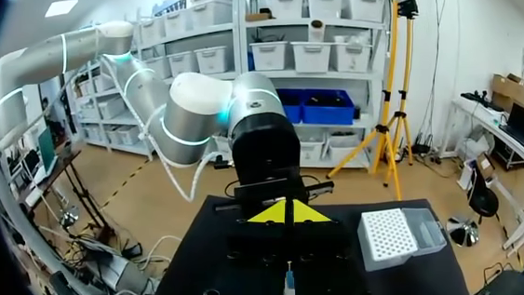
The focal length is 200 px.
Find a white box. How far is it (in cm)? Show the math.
Position in the image: (269, 53)
Edge pixels: (253, 56), (284, 56)
Span in pixels = 284 − 253 = 31 px
True span ≈ 24.4 cm
Distance = focal length × true span ÷ span in pixels = 200 × 24.4 ÷ 31 = 157.4 cm
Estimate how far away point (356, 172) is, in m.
1.857
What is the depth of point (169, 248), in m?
1.013
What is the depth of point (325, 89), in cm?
203.9
